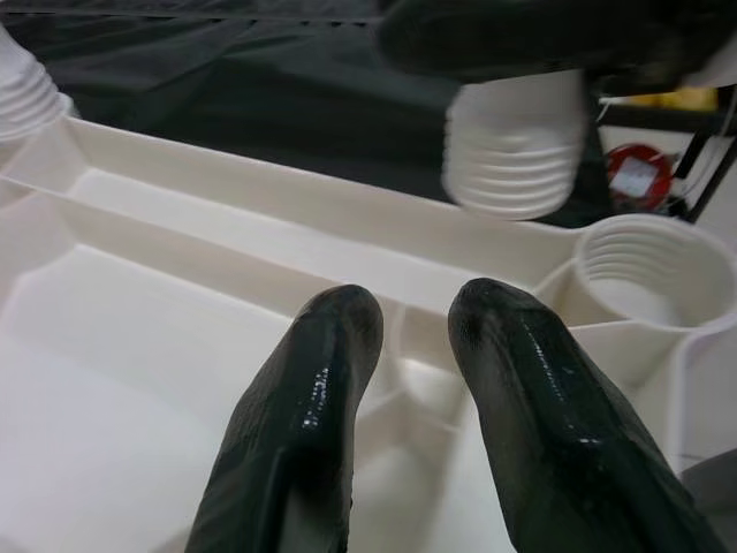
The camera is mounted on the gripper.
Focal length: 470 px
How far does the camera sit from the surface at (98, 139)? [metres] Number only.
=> 0.246
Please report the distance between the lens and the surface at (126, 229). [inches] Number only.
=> 8.2
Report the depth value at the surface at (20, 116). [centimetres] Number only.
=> 24.2
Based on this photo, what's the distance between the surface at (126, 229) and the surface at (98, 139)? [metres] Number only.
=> 0.071
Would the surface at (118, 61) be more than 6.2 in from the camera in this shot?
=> yes
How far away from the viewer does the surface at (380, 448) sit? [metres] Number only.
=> 0.135
